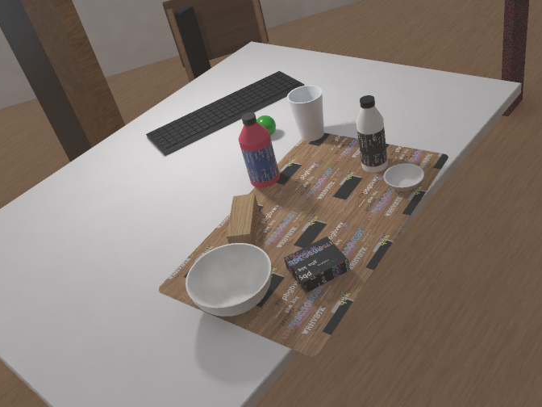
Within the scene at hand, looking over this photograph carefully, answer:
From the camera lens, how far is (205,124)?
151.0 centimetres

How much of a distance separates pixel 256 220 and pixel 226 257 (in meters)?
0.13

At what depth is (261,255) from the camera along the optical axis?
3.366ft

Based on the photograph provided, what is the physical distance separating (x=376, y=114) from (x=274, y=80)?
1.781ft

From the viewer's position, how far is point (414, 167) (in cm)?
117.3

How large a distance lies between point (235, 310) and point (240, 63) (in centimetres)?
105.9

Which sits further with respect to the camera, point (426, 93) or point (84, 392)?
point (426, 93)

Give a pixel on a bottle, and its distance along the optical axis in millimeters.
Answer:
[371, 136], 1168 millimeters

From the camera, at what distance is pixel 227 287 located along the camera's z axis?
104.6 cm

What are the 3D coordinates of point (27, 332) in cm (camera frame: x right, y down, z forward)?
(-45.5, 24.0, 107.3)

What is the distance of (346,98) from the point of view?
4.900 feet

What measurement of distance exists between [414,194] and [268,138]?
32.2cm

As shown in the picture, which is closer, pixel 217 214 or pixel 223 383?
pixel 223 383

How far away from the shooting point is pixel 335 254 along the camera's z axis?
1018mm

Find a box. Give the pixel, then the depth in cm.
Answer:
(317, 264), 100.9 cm

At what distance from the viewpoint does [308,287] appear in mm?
994

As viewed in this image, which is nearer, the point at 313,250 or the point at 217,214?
the point at 313,250

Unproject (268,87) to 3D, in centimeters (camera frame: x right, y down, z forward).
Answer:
(-0.5, -32.3, 159.7)

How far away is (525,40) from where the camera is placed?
2.65 m

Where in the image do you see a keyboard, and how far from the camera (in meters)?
(222, 112), 1.548 meters
